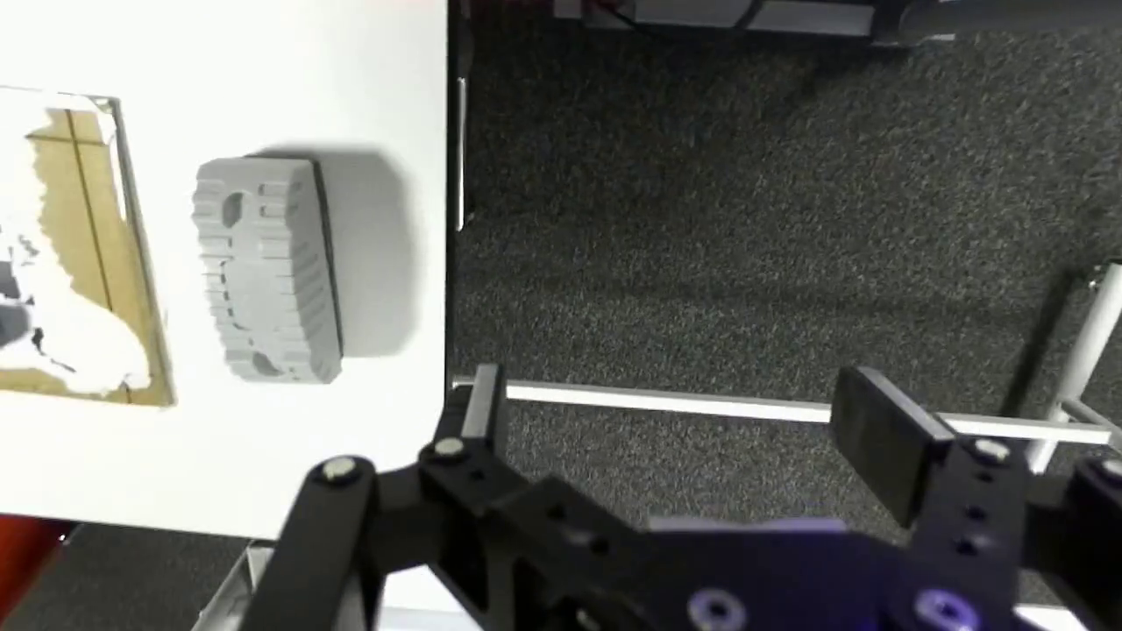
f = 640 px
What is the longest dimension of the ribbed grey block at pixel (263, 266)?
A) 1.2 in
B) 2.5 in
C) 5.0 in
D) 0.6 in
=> C
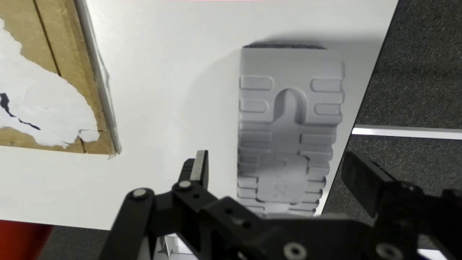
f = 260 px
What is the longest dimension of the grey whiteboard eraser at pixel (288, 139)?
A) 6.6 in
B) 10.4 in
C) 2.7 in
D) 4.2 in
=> D
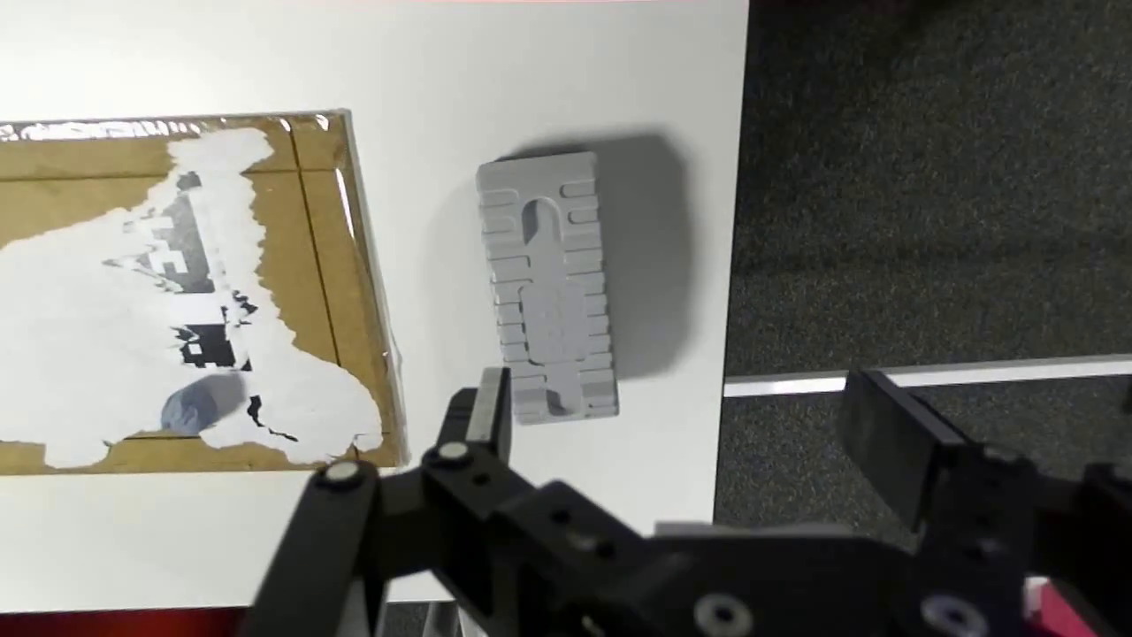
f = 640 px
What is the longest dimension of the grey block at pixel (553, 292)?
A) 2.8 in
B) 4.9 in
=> B
